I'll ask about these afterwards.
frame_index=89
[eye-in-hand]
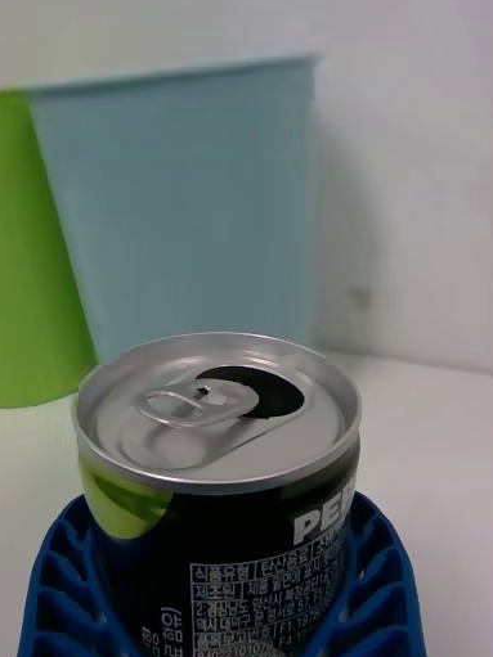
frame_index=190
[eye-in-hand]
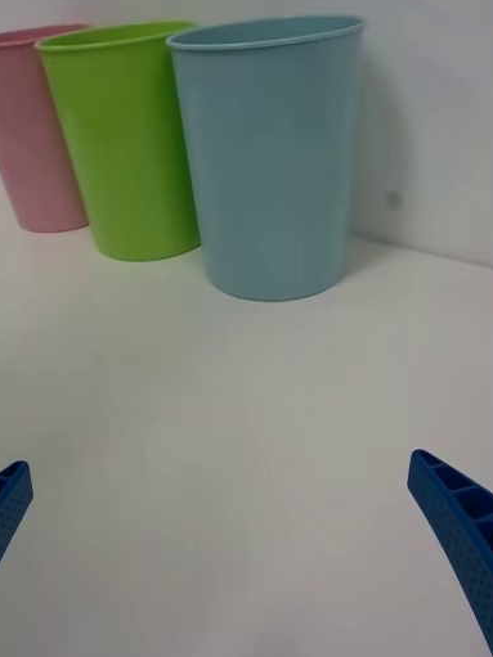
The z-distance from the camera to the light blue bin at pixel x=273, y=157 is 406 millimetres.
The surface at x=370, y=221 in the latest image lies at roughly 567 millimetres from the camera.
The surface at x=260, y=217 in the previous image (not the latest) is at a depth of 258 millimetres.
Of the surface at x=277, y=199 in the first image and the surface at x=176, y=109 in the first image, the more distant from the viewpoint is the surface at x=277, y=199 in the first image.
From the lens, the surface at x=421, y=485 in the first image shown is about 299 millimetres away.
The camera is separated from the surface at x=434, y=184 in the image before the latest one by 345 millimetres.
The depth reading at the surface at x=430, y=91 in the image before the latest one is 322 millimetres.
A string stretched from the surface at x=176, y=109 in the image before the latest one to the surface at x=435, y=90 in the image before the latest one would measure 189 millimetres.
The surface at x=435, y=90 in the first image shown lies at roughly 321 millimetres from the camera.
